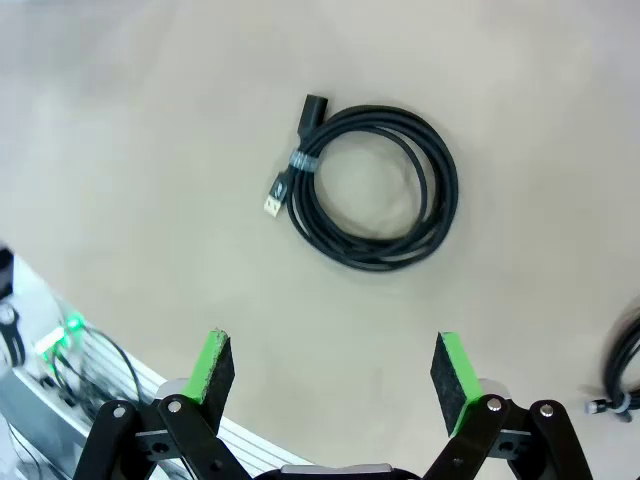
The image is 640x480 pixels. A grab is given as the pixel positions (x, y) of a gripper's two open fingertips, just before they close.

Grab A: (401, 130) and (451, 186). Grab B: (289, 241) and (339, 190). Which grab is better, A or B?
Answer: B

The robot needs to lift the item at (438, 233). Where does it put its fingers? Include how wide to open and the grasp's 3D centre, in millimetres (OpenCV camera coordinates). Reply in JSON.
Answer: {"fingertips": [[281, 144], [333, 167]], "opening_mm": 44, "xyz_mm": [-11, -69, 269]}

